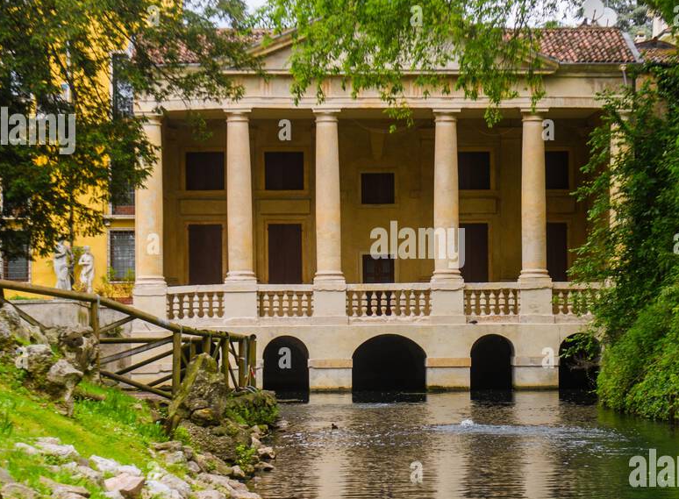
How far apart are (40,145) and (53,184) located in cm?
78

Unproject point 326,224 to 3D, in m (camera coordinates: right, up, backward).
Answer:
(-0.43, 0.87, -42.13)

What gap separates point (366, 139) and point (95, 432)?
3688 cm

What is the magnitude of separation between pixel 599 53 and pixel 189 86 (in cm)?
2153

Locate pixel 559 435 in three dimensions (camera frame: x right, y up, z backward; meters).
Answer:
(4.06, -3.44, -22.40)

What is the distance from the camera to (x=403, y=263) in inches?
1976

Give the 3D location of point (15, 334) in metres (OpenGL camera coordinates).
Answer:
(-3.97, -1.05, -15.31)

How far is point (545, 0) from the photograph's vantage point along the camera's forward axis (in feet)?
83.2

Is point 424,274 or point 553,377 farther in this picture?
point 424,274

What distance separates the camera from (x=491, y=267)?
162 ft

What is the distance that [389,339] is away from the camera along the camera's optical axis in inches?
1820

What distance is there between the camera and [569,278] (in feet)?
151

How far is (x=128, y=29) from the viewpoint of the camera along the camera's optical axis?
2443 cm

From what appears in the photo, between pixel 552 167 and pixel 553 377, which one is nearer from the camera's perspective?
pixel 553 377

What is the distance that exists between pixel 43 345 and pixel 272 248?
35.7 m

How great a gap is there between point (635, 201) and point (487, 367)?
18560 millimetres

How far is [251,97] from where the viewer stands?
42.2 metres

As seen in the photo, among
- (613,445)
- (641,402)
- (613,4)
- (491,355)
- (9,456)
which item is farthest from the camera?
(613,4)

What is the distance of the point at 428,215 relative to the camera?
49497mm

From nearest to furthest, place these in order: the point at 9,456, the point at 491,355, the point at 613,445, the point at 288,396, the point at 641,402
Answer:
the point at 9,456 < the point at 613,445 < the point at 641,402 < the point at 288,396 < the point at 491,355

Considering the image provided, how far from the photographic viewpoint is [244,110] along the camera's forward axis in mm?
42105

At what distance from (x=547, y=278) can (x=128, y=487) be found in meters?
32.4
